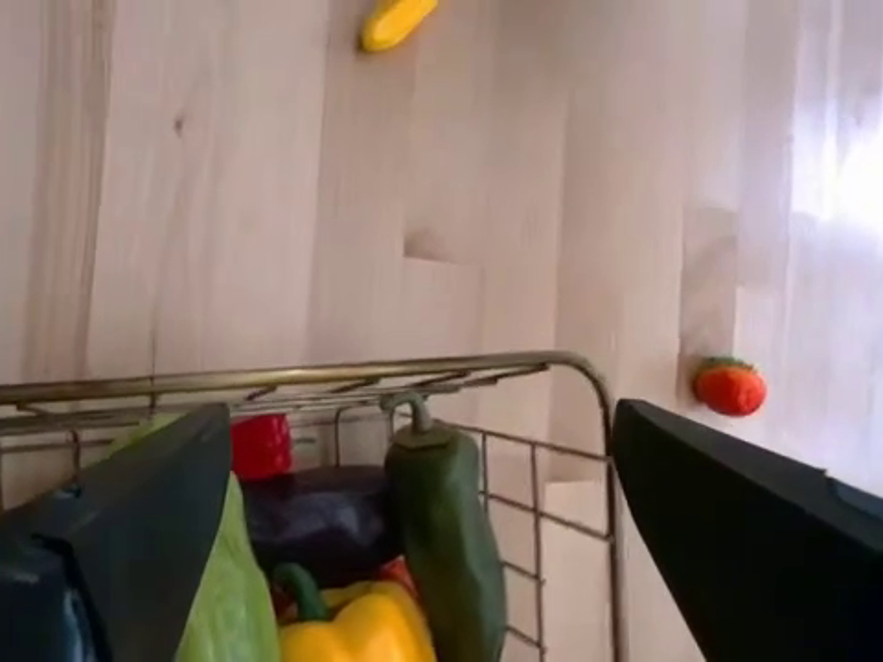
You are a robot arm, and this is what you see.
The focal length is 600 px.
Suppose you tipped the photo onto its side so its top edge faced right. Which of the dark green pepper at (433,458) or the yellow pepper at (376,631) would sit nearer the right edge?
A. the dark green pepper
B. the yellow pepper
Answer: A. the dark green pepper
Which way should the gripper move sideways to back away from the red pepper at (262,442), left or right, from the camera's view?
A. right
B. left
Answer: A. right
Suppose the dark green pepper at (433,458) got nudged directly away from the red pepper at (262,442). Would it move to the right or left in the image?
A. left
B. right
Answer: B. right
